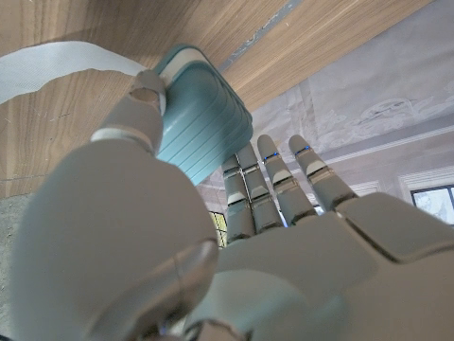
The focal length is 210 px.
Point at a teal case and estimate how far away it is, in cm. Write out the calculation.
Pixel: (206, 118)
Edge pixels: (166, 88), (225, 159)
Span in the image = sqrt((225 - 166)**2 + (159 - 88)**2) = 92 px
Real span ~ 5.7 cm
Depth = focal length * real span / span in the image = 210 * 5.7 / 92 = 13.0 cm
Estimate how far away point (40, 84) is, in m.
0.267
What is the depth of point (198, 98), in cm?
11.0
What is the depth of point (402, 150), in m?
0.424
